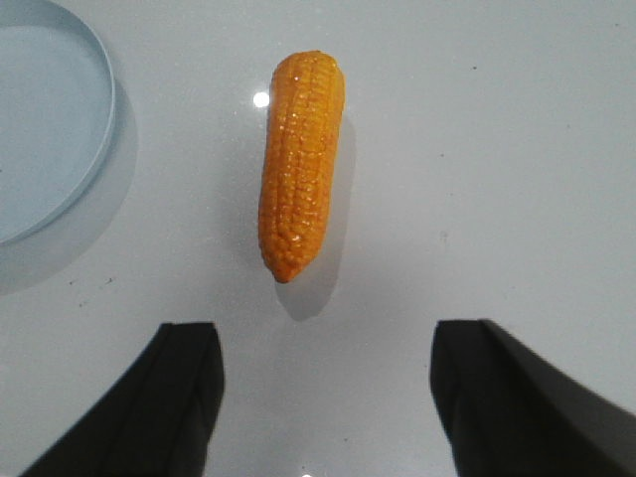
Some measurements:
* **3D distance between the plate located at (56, 70) and the corn located at (308, 79):** 0.187 m
* **the corn located at (308, 79) width estimate:** 0.039 m
* **the corn located at (308, 79) depth value:** 0.275 m
* **distance camera to the plate located at (56, 70):** 0.339 m
* **the corn located at (308, 79) end-to-end length:** 0.133 m
